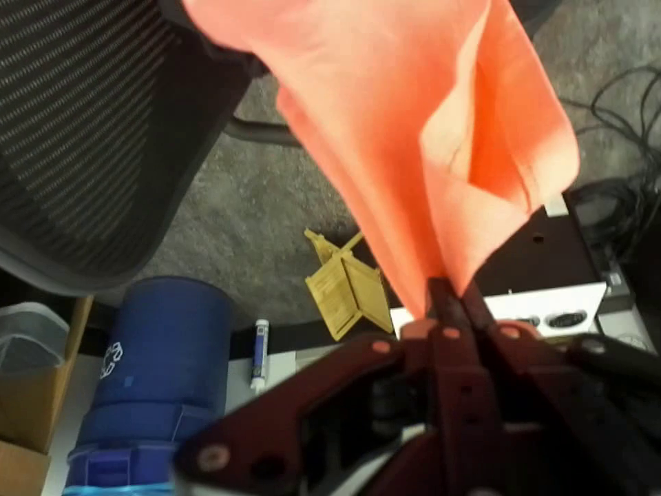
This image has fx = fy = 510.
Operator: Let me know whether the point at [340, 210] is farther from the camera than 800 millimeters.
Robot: Yes
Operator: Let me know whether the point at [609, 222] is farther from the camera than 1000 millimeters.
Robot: Yes
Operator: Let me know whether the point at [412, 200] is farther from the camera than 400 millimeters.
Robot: No
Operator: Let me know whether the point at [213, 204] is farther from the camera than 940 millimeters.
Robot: Yes
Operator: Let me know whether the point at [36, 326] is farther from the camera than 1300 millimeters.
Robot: Yes
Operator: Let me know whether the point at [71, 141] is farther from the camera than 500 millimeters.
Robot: No
